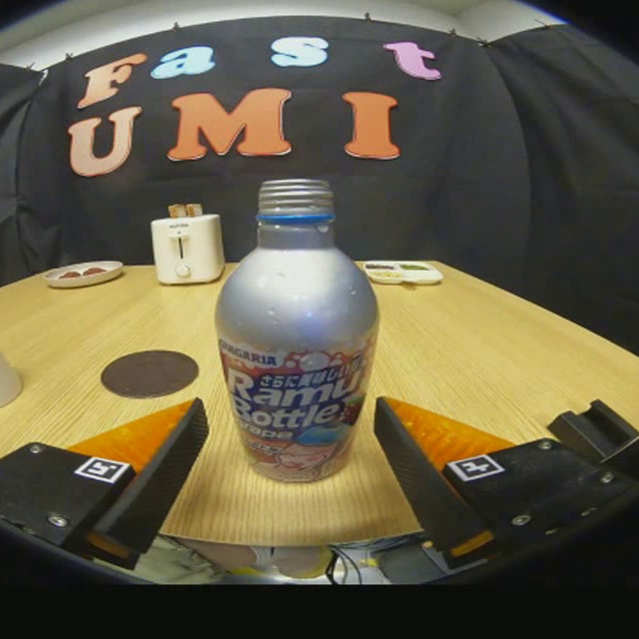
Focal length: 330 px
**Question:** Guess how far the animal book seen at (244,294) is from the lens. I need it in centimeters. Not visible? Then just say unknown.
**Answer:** unknown

